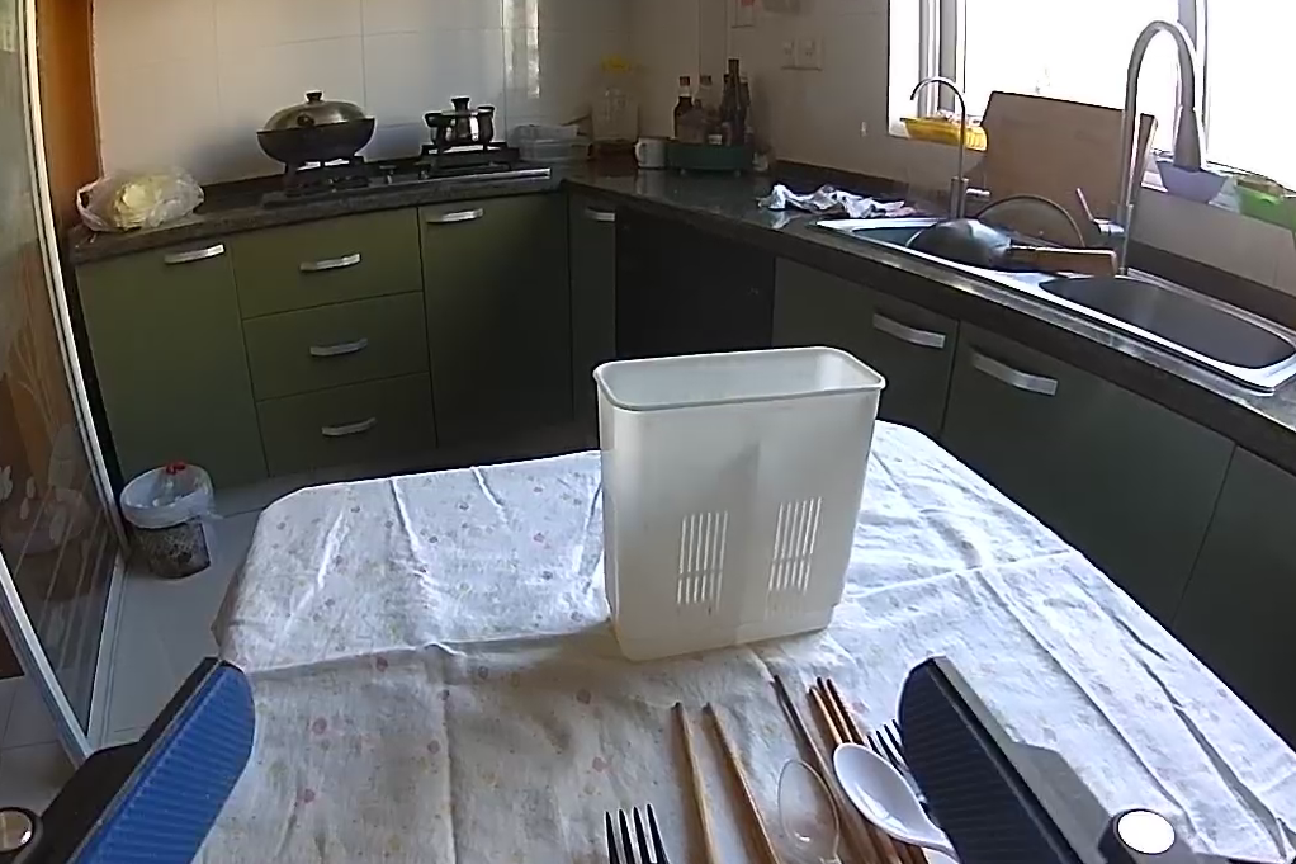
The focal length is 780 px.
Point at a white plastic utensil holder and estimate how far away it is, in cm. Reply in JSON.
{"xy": [741, 503], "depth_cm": 38.9}
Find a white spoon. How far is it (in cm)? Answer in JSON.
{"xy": [887, 794], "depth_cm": 31.3}
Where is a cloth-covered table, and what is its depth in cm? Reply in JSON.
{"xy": [392, 826], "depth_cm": 32.3}
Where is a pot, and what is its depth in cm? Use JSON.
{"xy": [316, 135], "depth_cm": 182.8}
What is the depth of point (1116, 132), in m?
1.05
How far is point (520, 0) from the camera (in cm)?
222.0
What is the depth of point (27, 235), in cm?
128.5
